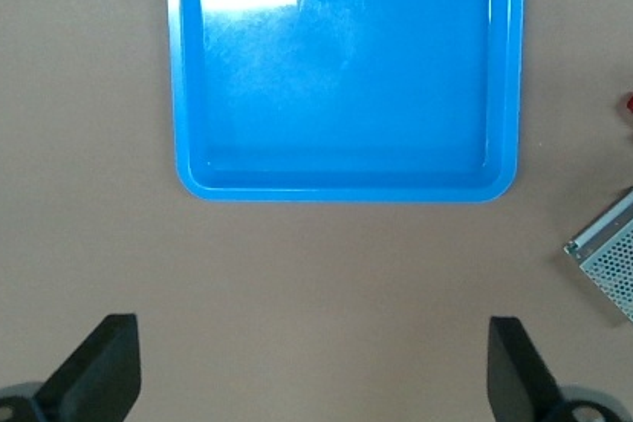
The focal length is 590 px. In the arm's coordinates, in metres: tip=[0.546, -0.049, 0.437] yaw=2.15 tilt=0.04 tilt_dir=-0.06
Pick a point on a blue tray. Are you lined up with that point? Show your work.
Blue tray: pixel (347, 54)
Spot straight below the gripper: (351, 133)
Offset right in the image ≈ -0.003 m
Offset up in the image ≈ 0.080 m
Image right, in the arm's axes = (cos(yaw), sin(yaw)) = (cos(2.15), sin(2.15)) = (-0.547, 0.837)
Image up, in the arm's axes = (-sin(yaw), cos(yaw)) = (-0.837, -0.547)
Move = offset right × image right + offset up × image up = -0.003 × (-0.547, 0.837) + 0.080 × (-0.837, -0.547) = (-0.065, -0.046) m
Target = tip + move = (0.546, -0.049) + (-0.065, -0.046) = (0.481, -0.095) m
Length of the move = √((-0.065)² + (-0.046)²) = 0.080 m
Lined up (within 0.02 m)? 0.080 ≥ 0.02, so no
